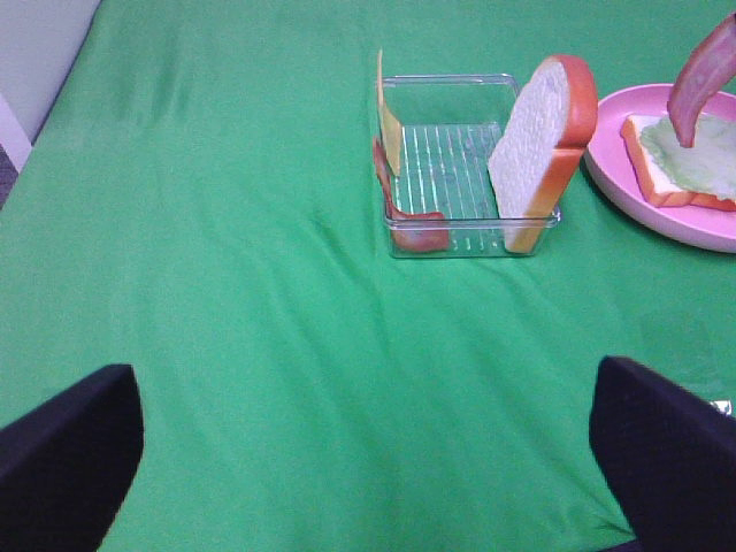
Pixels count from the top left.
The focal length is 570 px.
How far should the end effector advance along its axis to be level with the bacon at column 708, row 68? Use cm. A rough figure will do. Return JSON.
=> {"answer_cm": 35}
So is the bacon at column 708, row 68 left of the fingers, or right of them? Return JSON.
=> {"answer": "right"}
